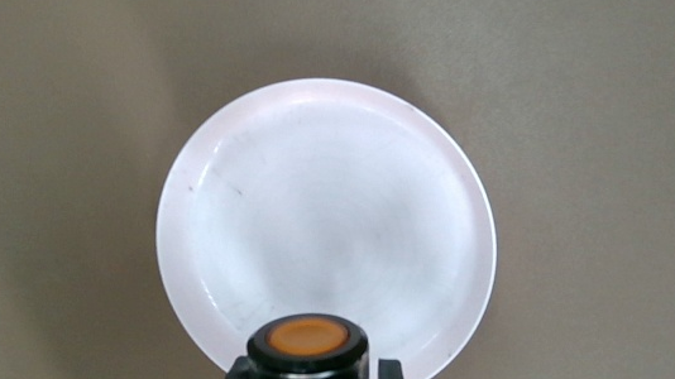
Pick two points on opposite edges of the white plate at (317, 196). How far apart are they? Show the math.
Physical size ≈ 18.2 cm
Edges: (158, 212), (495, 246)
Size in the image = √((495 - 158)² + (246 - 212)²) = 339 px
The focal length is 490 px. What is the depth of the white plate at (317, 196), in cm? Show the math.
Depth = focal length × physical size / size in the image = 490 × 18.2 / 339 = 26.3 cm
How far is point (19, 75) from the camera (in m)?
0.28
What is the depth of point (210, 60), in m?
0.26
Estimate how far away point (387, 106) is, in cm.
24.6
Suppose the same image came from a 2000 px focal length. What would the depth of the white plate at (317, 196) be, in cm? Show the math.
Depth = focal length × physical size / size in the image = 2000 × 18.2 / 339 = 107.4 cm
